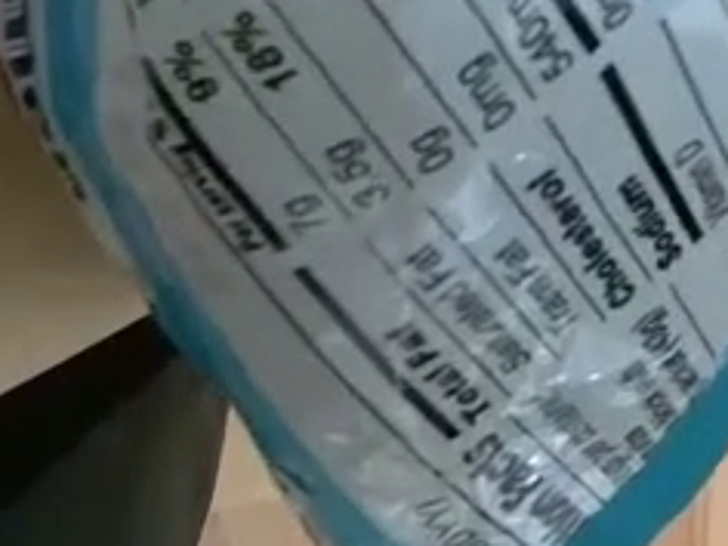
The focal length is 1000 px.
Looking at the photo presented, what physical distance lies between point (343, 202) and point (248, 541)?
89mm

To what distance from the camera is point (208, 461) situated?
10.2 cm

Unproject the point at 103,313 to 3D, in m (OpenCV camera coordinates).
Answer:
(-0.030, 0.004, 0.122)

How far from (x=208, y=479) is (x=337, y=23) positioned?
0.059 m

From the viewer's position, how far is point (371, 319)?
65 mm

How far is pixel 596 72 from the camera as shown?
0.195 feet

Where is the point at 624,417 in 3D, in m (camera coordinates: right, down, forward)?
(0.020, 0.011, 0.077)

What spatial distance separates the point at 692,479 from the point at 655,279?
2.7 cm

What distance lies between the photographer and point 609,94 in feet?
0.198

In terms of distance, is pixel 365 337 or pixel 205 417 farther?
pixel 205 417

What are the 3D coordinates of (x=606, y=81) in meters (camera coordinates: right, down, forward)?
(0.015, -0.012, 0.060)

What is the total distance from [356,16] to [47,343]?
79 millimetres

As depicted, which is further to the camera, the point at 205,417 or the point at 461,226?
the point at 205,417

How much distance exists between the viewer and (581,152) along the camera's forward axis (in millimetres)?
62

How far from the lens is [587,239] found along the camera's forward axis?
6.5 centimetres

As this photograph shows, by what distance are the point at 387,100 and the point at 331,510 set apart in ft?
0.107

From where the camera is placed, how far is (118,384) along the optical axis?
0.280ft

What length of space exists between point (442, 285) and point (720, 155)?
0.83 inches

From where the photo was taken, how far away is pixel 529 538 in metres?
0.081

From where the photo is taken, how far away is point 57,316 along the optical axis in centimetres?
12.1
